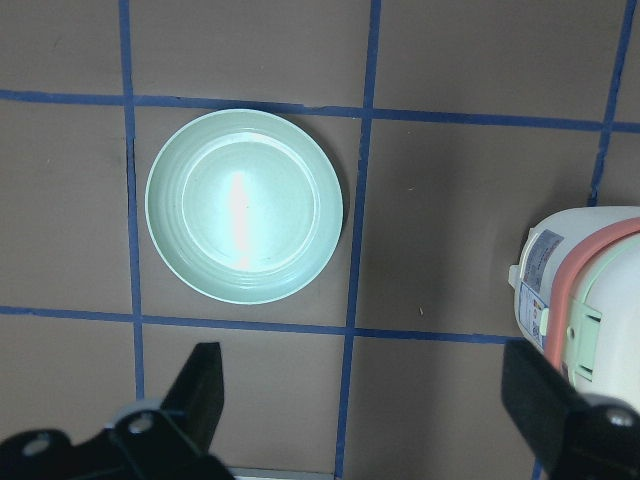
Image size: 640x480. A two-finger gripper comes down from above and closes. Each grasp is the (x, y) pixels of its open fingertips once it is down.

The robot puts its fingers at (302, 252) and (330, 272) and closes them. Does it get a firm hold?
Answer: Yes

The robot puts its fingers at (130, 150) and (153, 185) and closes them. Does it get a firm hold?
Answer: No

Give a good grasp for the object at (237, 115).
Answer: [[186, 114], [209, 150]]

